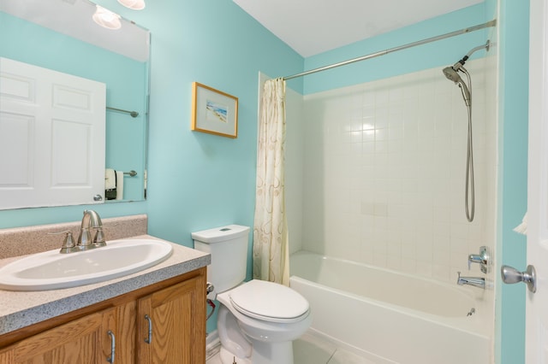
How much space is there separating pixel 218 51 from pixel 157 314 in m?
1.61

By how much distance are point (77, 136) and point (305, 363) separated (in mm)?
1792

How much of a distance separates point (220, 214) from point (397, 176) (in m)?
1.54

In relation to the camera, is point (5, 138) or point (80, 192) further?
point (80, 192)

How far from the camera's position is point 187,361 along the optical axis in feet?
3.00

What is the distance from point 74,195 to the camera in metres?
1.05

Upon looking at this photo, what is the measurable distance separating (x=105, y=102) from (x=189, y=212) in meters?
0.72

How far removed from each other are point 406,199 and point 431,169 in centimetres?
31

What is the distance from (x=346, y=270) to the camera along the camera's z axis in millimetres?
2254

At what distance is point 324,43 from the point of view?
2.29 metres

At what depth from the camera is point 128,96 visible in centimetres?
122

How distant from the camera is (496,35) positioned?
3.67ft

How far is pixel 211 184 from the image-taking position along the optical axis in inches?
64.1

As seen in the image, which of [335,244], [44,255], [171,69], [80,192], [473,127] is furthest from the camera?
[335,244]

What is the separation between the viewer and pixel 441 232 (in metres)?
1.91

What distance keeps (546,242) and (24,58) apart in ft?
5.64

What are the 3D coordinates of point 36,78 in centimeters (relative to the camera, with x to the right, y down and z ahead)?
(-94, -41, 95)

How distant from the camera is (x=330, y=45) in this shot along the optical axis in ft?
7.64

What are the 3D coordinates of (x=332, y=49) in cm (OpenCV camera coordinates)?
(59, -133, 240)

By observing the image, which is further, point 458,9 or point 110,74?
point 458,9

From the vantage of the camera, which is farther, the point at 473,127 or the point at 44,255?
the point at 473,127

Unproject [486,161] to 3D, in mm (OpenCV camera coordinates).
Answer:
(1431, -141, 1609)

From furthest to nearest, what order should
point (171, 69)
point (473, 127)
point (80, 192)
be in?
point (473, 127) → point (171, 69) → point (80, 192)
